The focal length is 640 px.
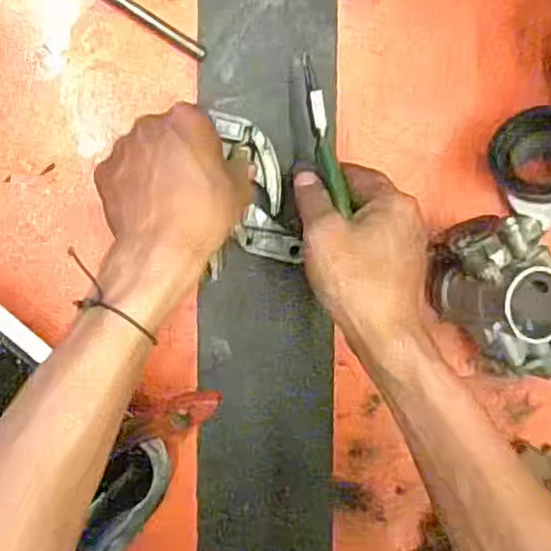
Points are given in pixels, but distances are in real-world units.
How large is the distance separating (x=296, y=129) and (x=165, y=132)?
0.131 m

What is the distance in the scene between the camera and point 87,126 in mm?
427

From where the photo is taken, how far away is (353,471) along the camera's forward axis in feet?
1.578

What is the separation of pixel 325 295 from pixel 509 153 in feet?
0.577

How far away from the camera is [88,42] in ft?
1.370

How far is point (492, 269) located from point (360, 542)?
221mm

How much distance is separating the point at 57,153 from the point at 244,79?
5.57 inches

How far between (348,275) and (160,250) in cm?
10.1

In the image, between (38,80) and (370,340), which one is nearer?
(370,340)

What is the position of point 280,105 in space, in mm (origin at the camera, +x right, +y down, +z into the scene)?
(2, -120, 444)

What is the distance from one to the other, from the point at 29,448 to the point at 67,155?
0.229m

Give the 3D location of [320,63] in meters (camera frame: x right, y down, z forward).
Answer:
(0.029, -0.150, 0.447)

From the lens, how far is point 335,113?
45.5 centimetres

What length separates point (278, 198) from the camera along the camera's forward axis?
42.6 cm

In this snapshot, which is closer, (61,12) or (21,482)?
(21,482)

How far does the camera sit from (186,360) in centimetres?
44.7

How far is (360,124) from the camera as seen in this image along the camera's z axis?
0.459 metres

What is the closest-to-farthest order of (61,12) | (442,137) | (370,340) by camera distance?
1. (370,340)
2. (61,12)
3. (442,137)

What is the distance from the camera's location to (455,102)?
0.469m

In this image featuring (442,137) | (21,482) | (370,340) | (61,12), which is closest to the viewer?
(21,482)

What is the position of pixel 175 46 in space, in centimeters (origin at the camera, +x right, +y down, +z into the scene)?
(-7.0, -15.9, 42.6)

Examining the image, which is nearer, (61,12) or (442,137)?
(61,12)

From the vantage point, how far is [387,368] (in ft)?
1.097
